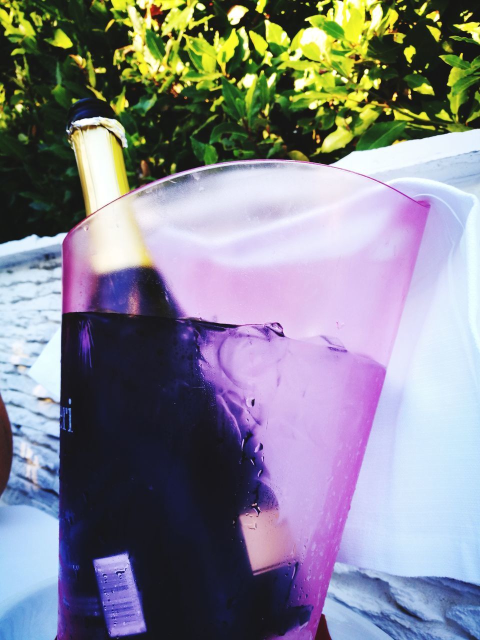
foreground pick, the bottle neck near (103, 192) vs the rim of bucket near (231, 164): The rim of bucket
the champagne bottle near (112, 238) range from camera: 10.7 in
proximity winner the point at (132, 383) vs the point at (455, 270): The point at (132, 383)
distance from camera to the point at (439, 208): 12.0 in
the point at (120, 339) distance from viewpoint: 10.3 in
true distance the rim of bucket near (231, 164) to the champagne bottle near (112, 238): 3.2 in
